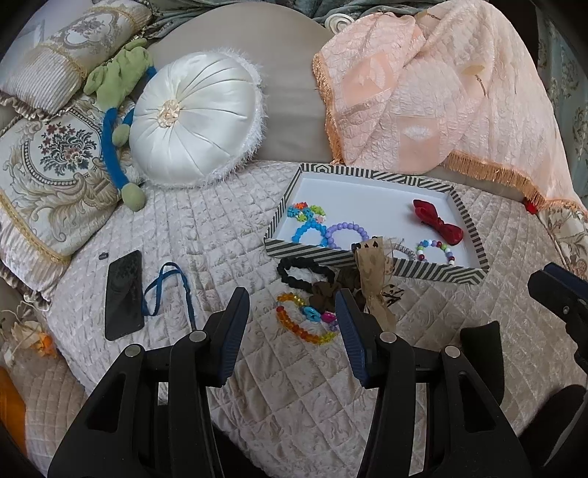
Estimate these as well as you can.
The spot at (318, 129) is 71 mm above the bed.
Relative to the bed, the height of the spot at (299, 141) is 36 mm.
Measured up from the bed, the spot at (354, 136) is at 72 mm.
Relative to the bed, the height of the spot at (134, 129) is 169 mm.
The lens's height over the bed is 239 mm.
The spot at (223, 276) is 0 mm above the bed.
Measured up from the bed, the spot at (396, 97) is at 178 mm.
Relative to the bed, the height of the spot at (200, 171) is 45 mm.
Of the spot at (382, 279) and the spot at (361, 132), the spot at (361, 132) is higher.
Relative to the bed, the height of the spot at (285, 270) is 0 mm.
